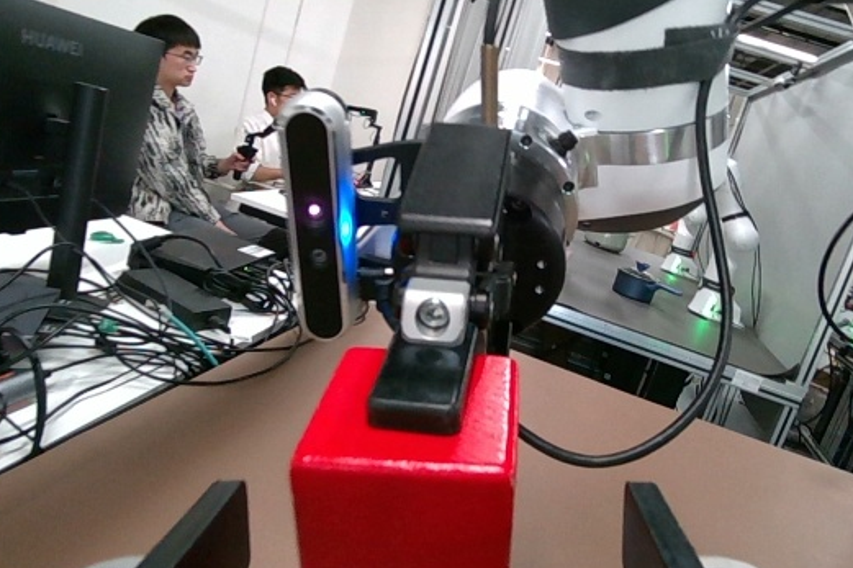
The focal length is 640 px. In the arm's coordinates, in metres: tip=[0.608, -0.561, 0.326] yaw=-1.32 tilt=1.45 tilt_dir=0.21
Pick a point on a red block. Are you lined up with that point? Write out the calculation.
Red block: at (406, 509)
Going straight down, the gripper lands: below the picture
Offset right in the picture ≈ -0.006 m
Offset up in the picture ≈ 0.010 m
Picture right, in the arm's axes = (cos(yaw), sin(yaw)) = (cos(-1.32), sin(-1.32)) = (0.248, -0.969)
Picture up, in the arm's axes = (-sin(yaw), cos(yaw)) = (0.969, 0.248)
Move = offset right × picture right + offset up × picture up = -0.006 × (0.248, -0.969) + 0.010 × (0.969, 0.248) = (0.008, 0.008) m
New position = tip + move = (0.608, -0.561) + (0.008, 0.008) = (0.616, -0.553) m
Distance to move = √(0.008² + 0.008²) = 0.011 m
Lined up (within 0.02 m)? 0.011 < 0.02, so yes
